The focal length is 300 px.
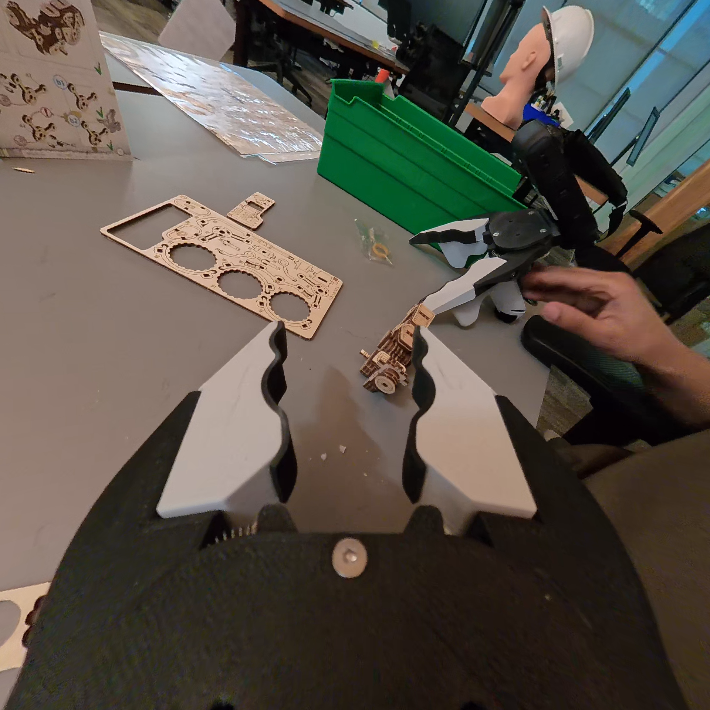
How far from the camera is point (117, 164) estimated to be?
0.264 m

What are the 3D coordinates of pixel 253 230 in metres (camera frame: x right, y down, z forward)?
(-0.098, -0.119, 0.285)

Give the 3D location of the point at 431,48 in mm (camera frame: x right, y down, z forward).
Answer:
(629, -2521, 2454)

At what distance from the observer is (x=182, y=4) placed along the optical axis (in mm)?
1753

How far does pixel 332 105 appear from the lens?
358 mm

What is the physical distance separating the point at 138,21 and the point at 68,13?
384.9 cm

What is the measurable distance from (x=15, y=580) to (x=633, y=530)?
31.5 centimetres

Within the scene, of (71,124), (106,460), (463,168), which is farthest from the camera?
(463,168)

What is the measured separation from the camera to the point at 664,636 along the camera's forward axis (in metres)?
0.151

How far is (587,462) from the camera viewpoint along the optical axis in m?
0.262

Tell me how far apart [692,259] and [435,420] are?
2.308m

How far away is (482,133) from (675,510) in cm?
181.9

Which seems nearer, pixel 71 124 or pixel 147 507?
pixel 147 507

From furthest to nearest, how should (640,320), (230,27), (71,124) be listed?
(230,27) > (640,320) > (71,124)

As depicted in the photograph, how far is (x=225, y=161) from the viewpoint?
341mm

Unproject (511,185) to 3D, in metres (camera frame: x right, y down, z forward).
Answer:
(0.266, -0.288, 0.507)

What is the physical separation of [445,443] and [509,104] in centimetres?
175.5

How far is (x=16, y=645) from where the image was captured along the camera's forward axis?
9.8cm

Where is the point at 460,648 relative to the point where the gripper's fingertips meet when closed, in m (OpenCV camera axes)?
(0.015, 0.055, -0.112)

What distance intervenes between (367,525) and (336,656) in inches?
5.42

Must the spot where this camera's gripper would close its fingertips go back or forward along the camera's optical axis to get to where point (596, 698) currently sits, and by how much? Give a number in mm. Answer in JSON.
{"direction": "back", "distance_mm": 115}

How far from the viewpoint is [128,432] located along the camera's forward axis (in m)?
0.147

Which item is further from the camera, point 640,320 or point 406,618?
point 640,320

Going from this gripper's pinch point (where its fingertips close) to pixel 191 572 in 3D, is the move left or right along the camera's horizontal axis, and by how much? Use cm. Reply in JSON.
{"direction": "left", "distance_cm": 2.6}

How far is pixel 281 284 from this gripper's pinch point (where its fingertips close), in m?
0.126

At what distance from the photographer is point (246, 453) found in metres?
0.072

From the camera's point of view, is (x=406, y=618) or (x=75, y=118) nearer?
(x=406, y=618)
